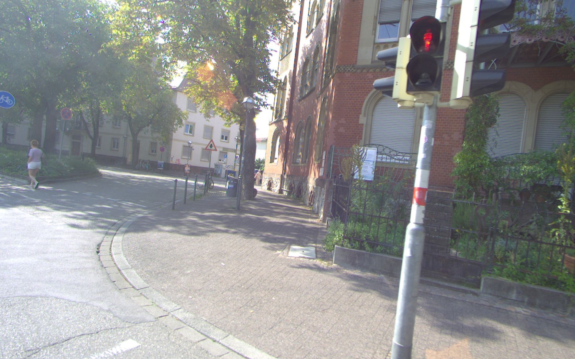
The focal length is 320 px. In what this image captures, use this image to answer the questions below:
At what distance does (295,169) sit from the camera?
66.1 ft

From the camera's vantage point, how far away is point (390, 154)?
430 inches

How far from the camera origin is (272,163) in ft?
80.3

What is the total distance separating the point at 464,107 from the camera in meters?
2.63

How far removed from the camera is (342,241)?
5.54 m

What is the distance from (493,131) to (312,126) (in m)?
9.21

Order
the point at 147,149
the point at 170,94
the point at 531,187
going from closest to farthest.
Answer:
the point at 531,187, the point at 170,94, the point at 147,149

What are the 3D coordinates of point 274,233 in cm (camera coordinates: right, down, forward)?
(-29, 123, 750)

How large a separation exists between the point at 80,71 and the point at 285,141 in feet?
41.0

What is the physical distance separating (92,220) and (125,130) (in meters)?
41.9

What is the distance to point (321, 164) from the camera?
41.6 ft

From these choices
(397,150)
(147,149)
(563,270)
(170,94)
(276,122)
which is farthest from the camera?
(147,149)

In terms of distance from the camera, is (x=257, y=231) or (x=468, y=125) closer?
(x=257, y=231)

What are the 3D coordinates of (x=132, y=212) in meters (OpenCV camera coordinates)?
(-4.28, 0.89, 8.94)

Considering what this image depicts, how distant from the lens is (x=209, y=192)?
1794 centimetres

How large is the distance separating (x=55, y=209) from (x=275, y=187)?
1587cm

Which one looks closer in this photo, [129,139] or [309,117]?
[309,117]

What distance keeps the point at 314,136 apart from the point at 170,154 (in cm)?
3035

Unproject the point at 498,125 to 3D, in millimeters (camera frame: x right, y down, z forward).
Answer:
(5316, -1321, 7985)

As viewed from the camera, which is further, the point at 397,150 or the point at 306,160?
the point at 306,160

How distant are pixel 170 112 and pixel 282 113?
1731 centimetres

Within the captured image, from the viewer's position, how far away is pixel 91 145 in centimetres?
4600

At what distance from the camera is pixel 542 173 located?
6900 mm
